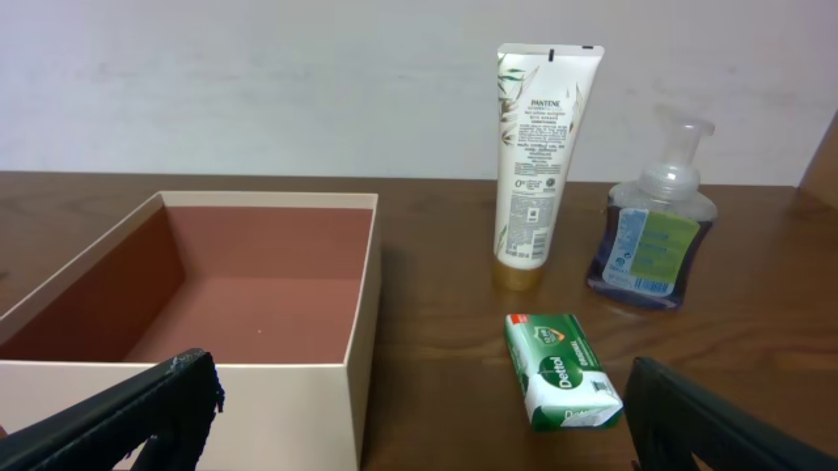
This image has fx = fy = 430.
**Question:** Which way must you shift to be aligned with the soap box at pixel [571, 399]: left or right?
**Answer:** right

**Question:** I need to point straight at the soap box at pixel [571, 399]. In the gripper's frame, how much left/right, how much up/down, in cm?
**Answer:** 9.6 cm right; 13.2 cm down

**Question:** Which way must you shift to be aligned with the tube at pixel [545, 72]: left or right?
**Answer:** right

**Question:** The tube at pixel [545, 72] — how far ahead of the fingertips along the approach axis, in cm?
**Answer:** 26.5 cm

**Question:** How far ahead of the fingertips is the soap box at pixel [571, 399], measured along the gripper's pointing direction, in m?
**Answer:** 0.125 m

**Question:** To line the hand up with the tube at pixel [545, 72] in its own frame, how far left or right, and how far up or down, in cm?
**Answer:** 9.5 cm right; 5.0 cm up

